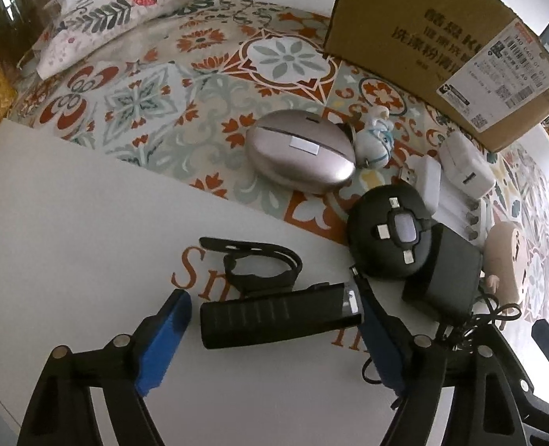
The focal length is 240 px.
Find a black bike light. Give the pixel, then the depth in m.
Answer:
(278, 315), 0.094 m

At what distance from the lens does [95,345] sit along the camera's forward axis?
0.102 m

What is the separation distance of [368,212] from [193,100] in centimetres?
14.4

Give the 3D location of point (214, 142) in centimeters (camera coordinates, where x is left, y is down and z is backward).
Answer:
(3.9, -5.2, -14.8)

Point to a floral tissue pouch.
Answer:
(108, 19)

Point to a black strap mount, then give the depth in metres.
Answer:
(252, 264), 0.128 metres

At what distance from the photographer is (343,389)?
11.2 centimetres

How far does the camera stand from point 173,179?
13.7 cm

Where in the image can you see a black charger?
(445, 271)

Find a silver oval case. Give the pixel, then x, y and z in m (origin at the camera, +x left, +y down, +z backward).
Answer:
(300, 153), at (-0.013, -0.035, -0.119)

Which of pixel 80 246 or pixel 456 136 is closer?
pixel 80 246

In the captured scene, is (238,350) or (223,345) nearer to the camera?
(223,345)

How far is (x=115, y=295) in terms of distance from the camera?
113mm

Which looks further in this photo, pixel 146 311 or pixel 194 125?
pixel 194 125

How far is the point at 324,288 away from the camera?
0.333ft

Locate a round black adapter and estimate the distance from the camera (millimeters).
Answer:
(392, 232), 114 millimeters

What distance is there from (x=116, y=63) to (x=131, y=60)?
20mm

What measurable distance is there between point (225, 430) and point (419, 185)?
0.648 feet

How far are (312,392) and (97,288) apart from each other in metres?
0.138

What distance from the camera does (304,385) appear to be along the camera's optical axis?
0.111 meters

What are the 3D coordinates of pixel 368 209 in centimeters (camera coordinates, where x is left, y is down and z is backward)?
(-4.9, -0.7, -12.0)

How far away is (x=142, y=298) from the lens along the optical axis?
115 mm

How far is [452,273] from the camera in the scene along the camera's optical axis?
11.1cm
